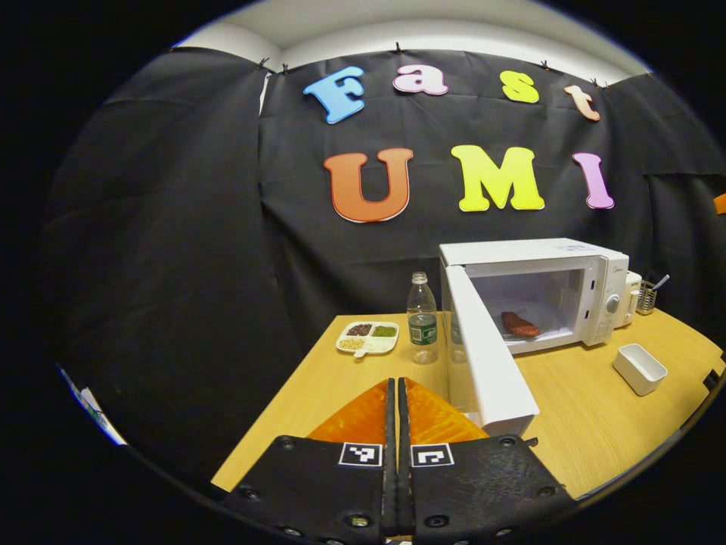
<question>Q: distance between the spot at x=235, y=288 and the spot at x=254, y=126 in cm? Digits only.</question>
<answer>67.0</answer>
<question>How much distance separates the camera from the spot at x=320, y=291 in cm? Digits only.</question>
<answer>81.9</answer>
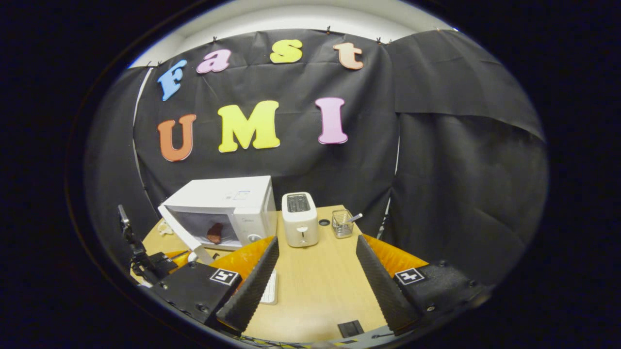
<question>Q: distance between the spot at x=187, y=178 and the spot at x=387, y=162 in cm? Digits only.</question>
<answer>130.1</answer>
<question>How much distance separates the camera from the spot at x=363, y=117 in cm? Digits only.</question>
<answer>83.1</answer>
